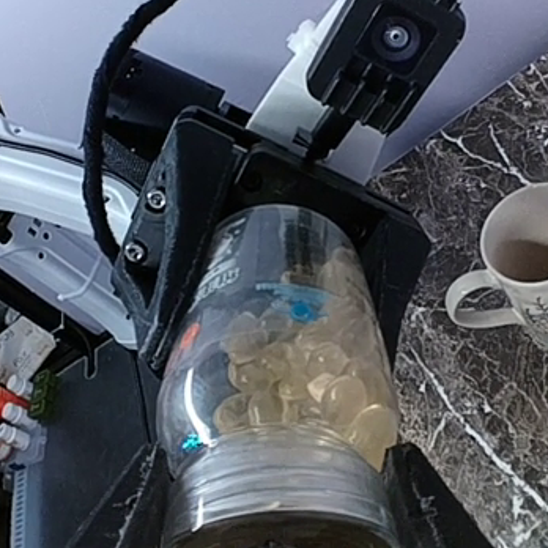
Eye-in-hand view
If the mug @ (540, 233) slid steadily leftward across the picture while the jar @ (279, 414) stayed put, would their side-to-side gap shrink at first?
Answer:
Yes
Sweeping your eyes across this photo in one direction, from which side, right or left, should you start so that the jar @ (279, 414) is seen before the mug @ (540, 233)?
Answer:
Left
